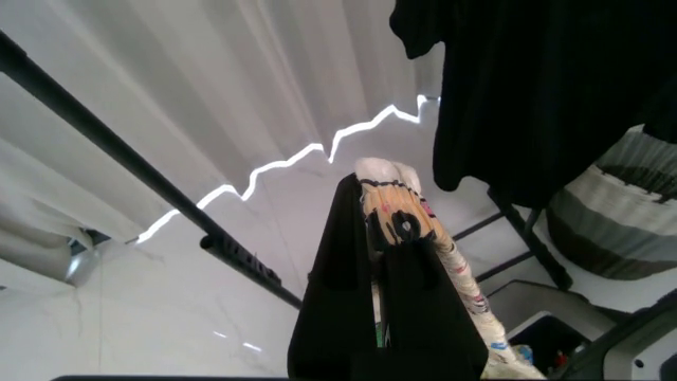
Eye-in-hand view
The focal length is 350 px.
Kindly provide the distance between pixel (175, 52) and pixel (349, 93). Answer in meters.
0.659 m
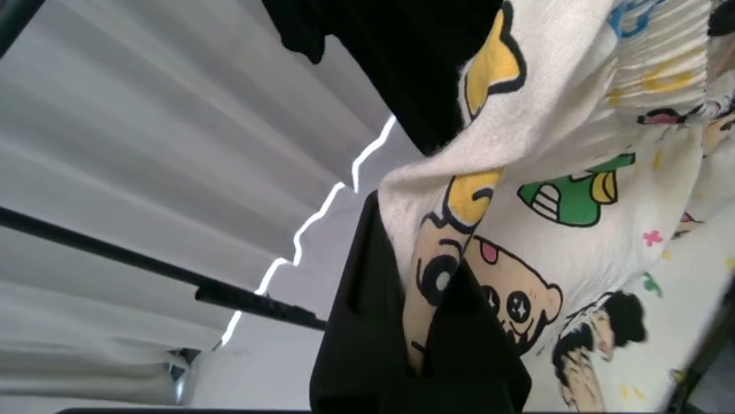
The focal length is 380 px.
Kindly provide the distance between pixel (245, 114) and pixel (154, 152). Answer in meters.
0.312 m
